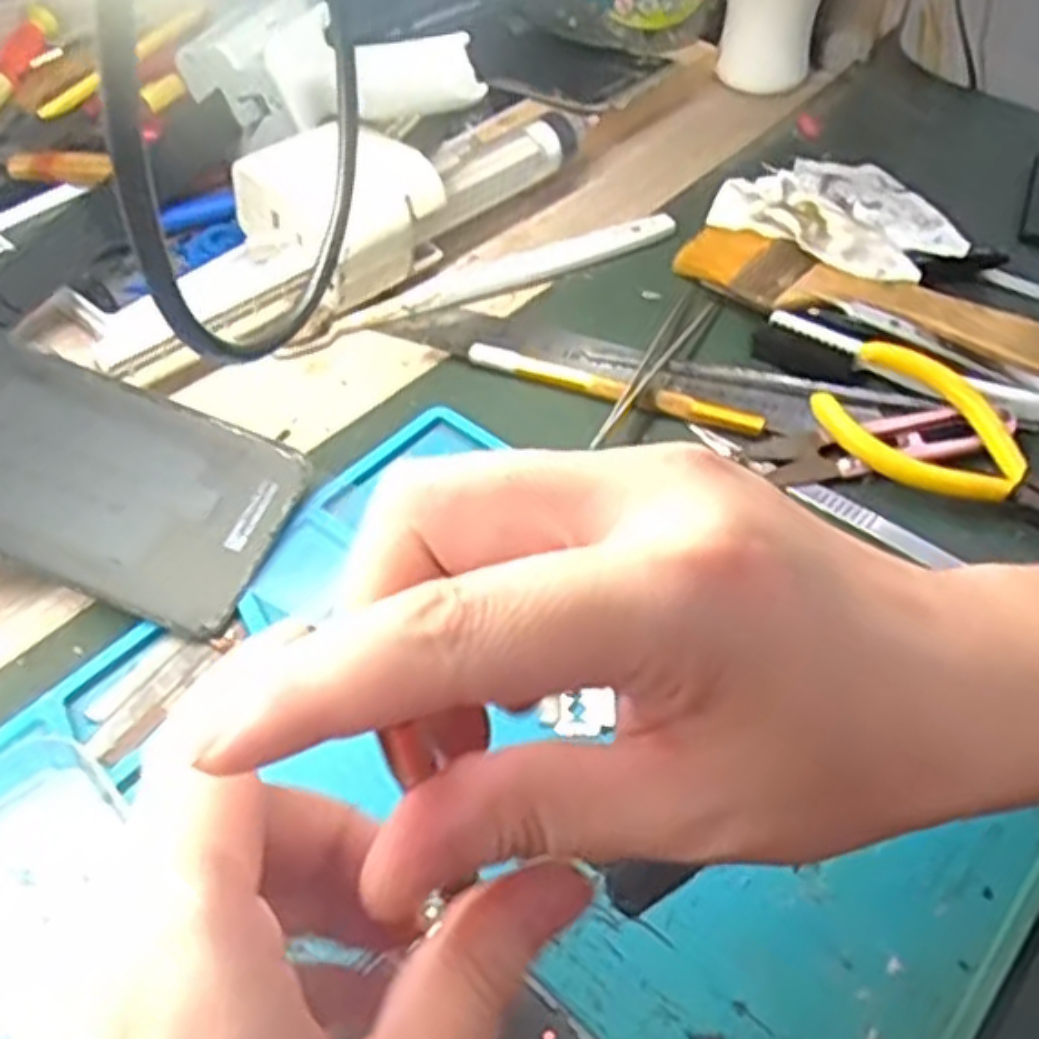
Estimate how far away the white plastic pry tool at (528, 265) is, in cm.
45.2
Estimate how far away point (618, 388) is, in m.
0.401
